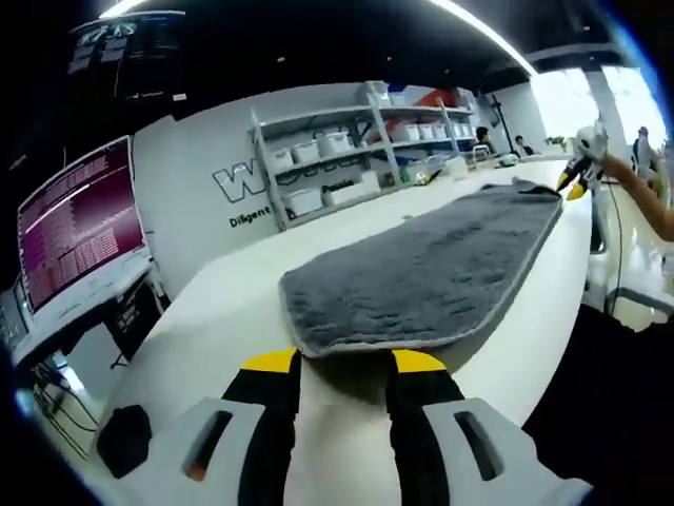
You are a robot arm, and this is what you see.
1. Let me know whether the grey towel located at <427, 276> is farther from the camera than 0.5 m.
No
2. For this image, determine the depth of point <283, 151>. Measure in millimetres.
About 2226 mm from the camera.
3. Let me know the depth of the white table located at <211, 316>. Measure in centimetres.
I'd say 31.7 cm.
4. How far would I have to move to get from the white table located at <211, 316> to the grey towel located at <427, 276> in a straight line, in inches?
I'd say 13.1 in.
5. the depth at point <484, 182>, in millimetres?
Estimated at 766 mm.
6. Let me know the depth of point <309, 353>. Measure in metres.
Looks like 0.164 m.
